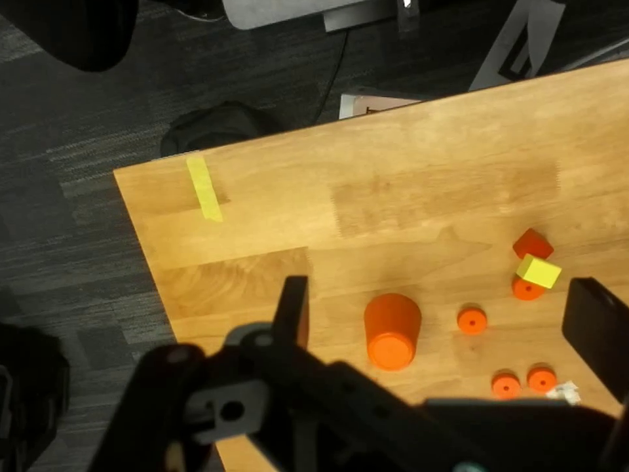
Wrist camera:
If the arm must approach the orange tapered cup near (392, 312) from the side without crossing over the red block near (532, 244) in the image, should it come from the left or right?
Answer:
left
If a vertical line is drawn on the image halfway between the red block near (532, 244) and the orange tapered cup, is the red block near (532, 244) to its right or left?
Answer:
right
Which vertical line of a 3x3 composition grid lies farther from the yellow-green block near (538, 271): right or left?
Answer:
left
